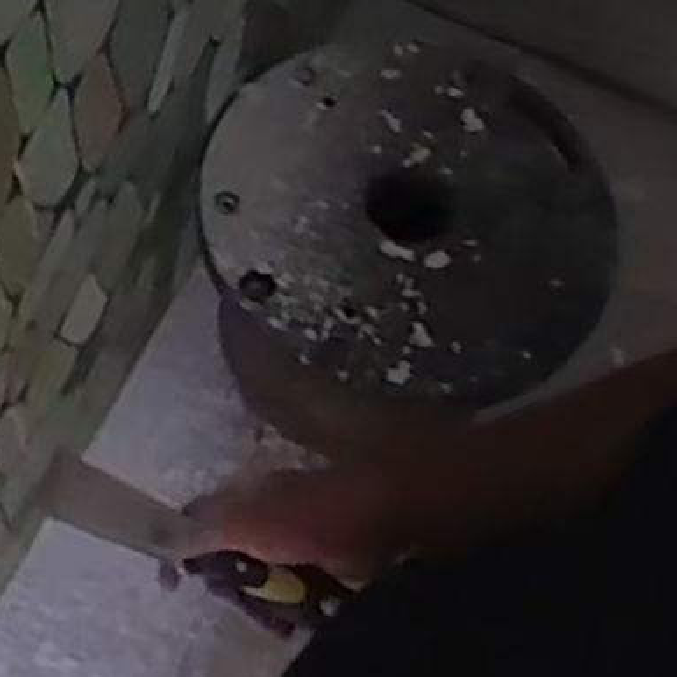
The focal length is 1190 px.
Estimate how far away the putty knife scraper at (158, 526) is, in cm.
66.9
